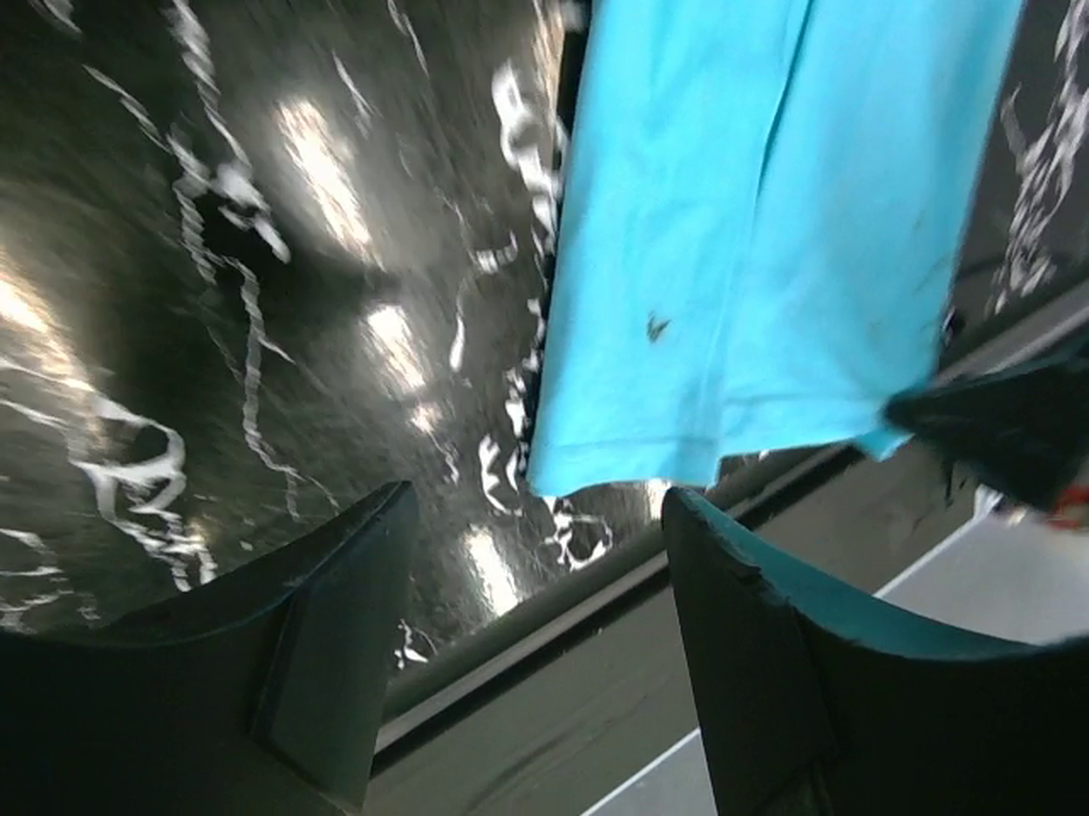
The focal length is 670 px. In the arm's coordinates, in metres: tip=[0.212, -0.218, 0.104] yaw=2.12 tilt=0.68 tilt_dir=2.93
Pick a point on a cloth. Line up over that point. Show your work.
Cloth: at (773, 162)
Going straight down, the gripper lands at: (402, 374)
Offset right in the image ~ 0.156 m
Offset up in the image ~ 0.069 m
Image right, in the arm's axes = (cos(yaw), sin(yaw)) = (cos(2.12), sin(2.12)) = (-0.522, 0.853)
Image up, in the arm's axes = (-sin(yaw), cos(yaw)) = (-0.853, -0.522)
Move = offset right * image right + offset up * image up = 0.156 * (-0.522, 0.853) + 0.069 * (-0.853, -0.522) = (-0.140, 0.097) m
Target = tip + move = (0.212, -0.218) + (-0.140, 0.097) = (0.072, -0.121) m
Length of the move = sqrt((-0.140)**2 + 0.097**2) = 0.170 m
Lined up to begin with (within 0.02 m)? 0.170 >= 0.02, so no
